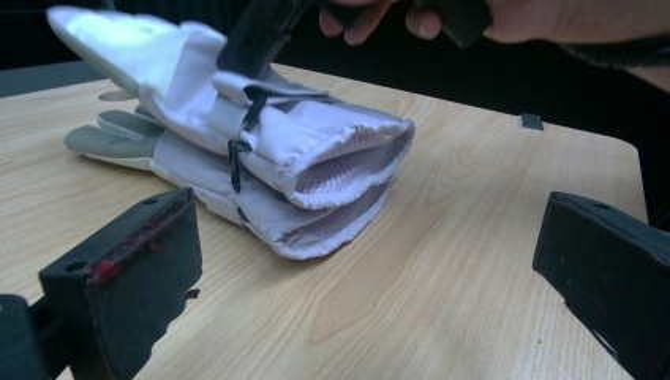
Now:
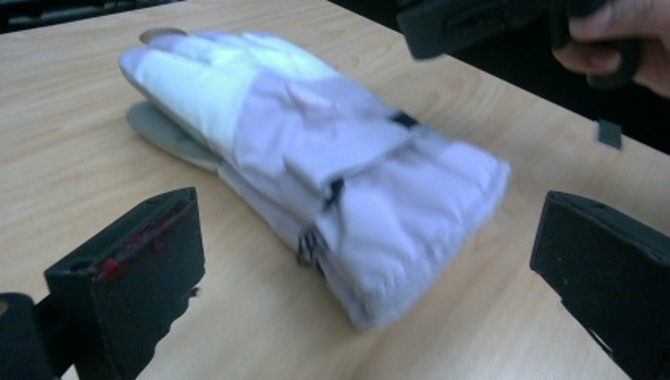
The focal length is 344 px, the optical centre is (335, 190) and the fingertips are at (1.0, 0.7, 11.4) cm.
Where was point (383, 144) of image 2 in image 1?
[302, 90]
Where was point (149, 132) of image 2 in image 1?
[84, 144]
